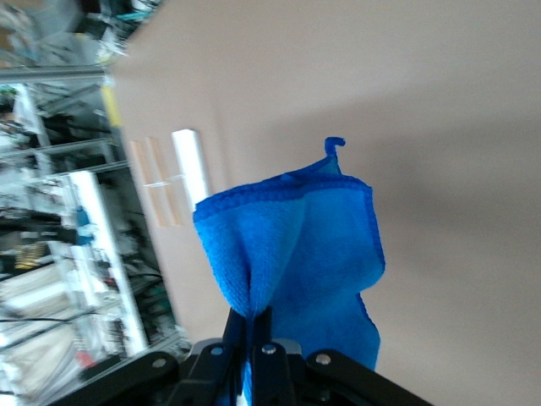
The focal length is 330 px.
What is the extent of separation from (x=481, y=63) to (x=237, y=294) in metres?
0.36

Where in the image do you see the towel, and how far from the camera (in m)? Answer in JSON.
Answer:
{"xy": [296, 245], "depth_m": 0.171}

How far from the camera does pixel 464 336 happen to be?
44.7 centimetres

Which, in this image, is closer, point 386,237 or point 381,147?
point 381,147

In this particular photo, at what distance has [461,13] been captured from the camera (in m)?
0.35

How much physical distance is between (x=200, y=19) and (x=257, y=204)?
69.8 cm

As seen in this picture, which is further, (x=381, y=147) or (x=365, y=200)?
(x=381, y=147)

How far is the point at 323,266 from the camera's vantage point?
176 mm

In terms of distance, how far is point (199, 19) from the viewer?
0.71m

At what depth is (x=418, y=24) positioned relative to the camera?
14.99 inches

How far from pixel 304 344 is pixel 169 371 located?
7.9cm

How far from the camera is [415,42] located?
390 millimetres

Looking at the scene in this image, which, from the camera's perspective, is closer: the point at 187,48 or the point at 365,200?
the point at 365,200

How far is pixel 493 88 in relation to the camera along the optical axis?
0.34 meters

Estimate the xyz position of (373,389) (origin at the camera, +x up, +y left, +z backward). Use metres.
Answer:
(-0.053, -0.029, -0.093)

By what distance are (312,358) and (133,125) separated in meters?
1.26

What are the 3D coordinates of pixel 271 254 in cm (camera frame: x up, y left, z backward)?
(-2.3, 0.0, -15.1)

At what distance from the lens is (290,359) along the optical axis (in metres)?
0.12
